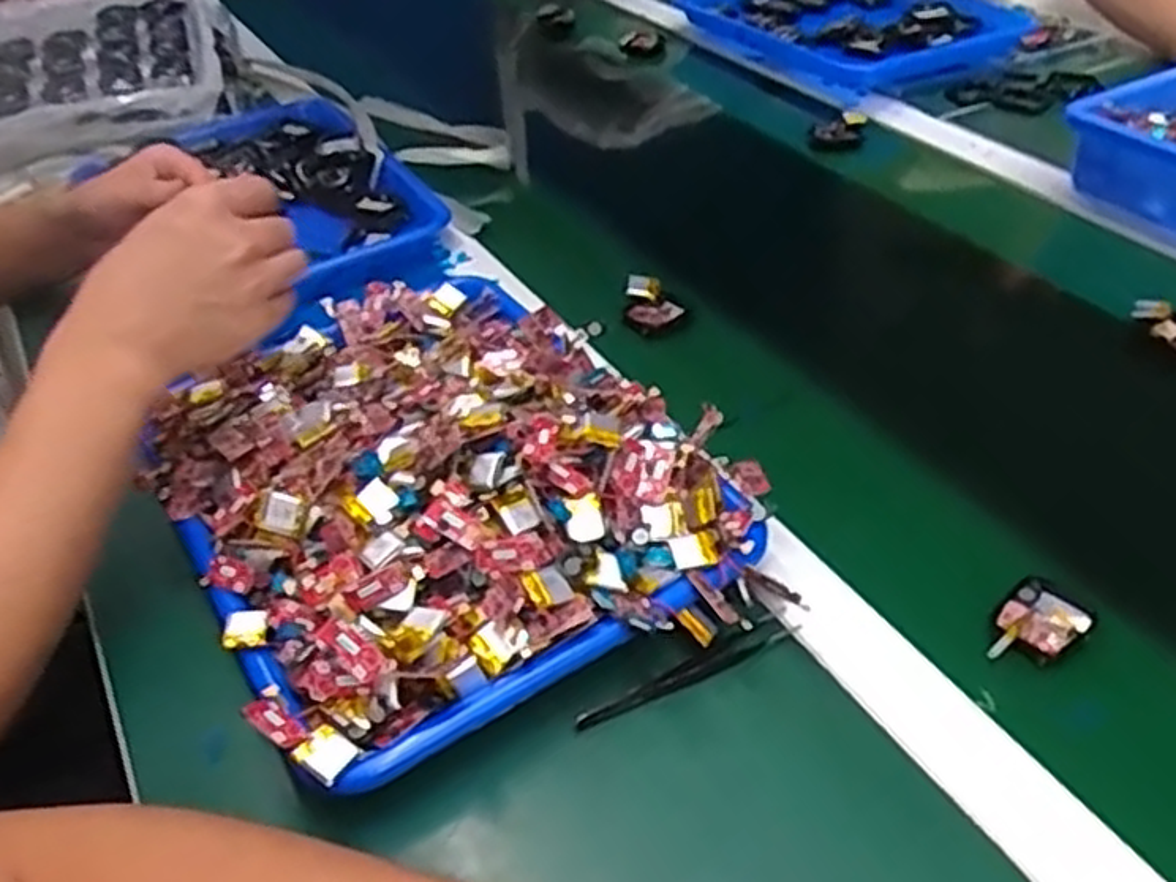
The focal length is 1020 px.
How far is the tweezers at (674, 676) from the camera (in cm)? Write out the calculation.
Opposite edges: (575, 729), (781, 624)
True size parallel to the image plane ≈ 10.9 cm
Apparent size = √((781 − 575)² + (729 − 624)²) = 231 px
Distance = focal length × true size / apparent size = 1020 × 10.9 / 231 = 48.1 cm
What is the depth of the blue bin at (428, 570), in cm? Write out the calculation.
Opposite edges: (291, 758), (756, 501)
True size parallel to the image plane ≈ 28.6 cm
Apparent size = √((756 − 291)² + (758 − 501)²) = 531 px
Distance = focal length × true size / apparent size = 1020 × 28.6 / 531 = 54.9 cm
